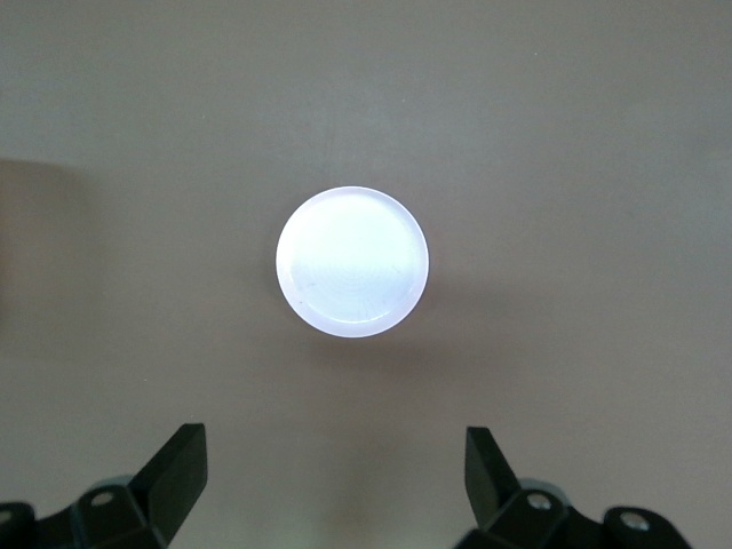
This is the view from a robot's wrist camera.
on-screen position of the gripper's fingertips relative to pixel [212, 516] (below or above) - above
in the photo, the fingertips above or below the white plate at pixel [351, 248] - below
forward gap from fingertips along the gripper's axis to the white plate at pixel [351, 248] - 15.2 in
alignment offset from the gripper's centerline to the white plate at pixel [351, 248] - 0.3 in to the left, 1.9 in up
